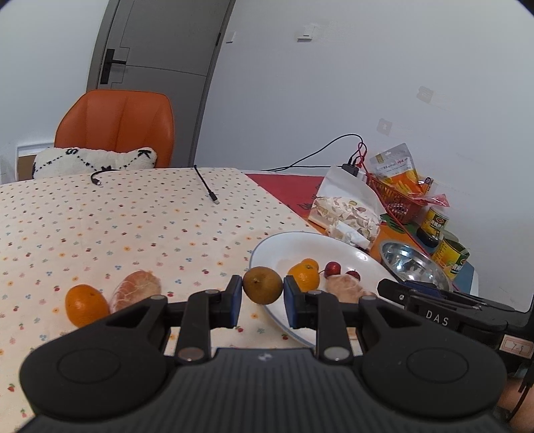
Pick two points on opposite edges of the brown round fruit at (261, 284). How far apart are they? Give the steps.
Real size ≈ 2.5 cm
Edges: (248, 270), (276, 299)
Apparent size = √((276 - 248)² + (299 - 270)²) = 40 px
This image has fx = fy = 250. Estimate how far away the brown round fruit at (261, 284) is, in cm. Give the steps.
Distance from the camera = focal length · real size / apparent size = 250 · 2.5 / 40 = 15.6 cm
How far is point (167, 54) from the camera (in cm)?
127.8
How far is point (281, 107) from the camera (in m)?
1.131
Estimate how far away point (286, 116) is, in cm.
111.5
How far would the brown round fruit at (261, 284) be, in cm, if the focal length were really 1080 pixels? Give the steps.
Distance from the camera = focal length · real size / apparent size = 1080 · 2.5 / 40 = 67.5 cm
